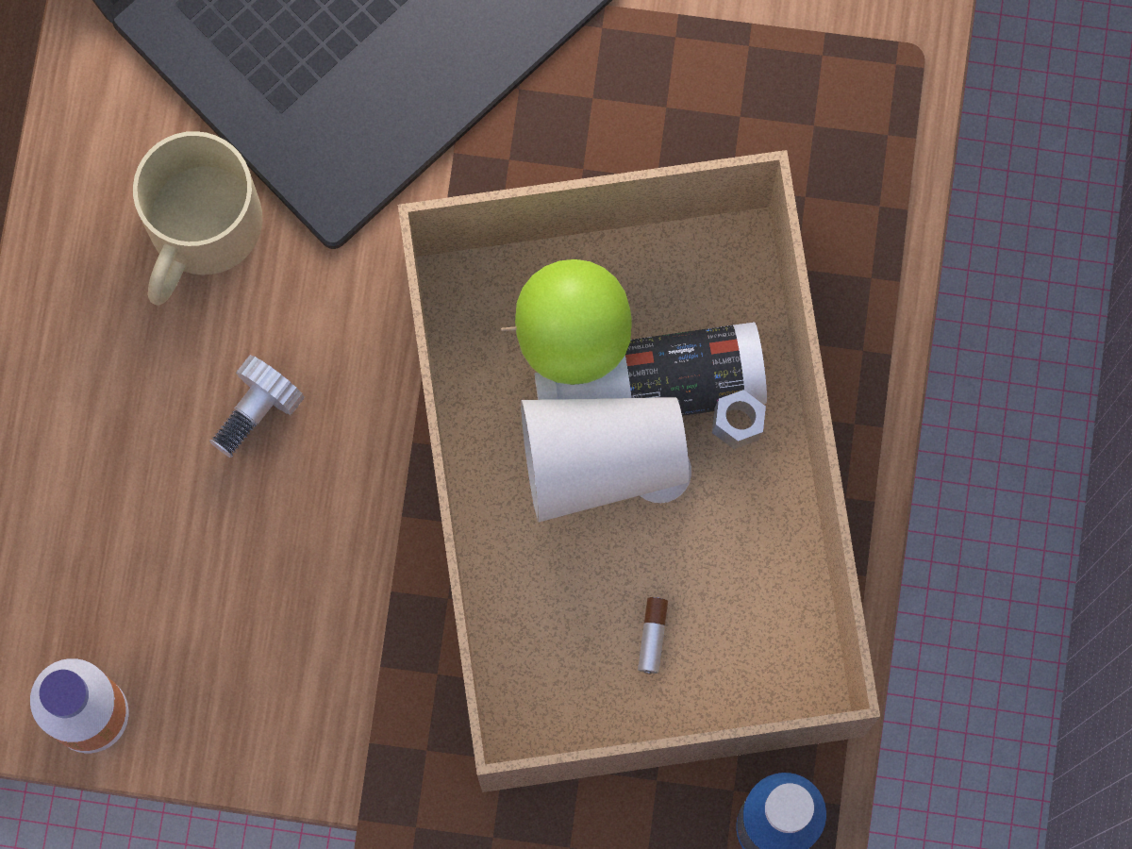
From the viewpoint of this photo, the battery at (653, 635) is 220 centimetres away.
A string stretched from the bottle at (678, 370) to the mug at (195, 208) would measure 36 centimetres.
In this image, the depth of the surface at (495, 724) is roughly 220 centimetres.
The nut at (744, 406) is at a depth of 219 centimetres.
distance from the nut at (744, 406) to the battery at (653, 635) is roughly 17 centimetres
The surface at (656, 36) lies at a distance from the surface at (174, 516) of about 48 centimetres.
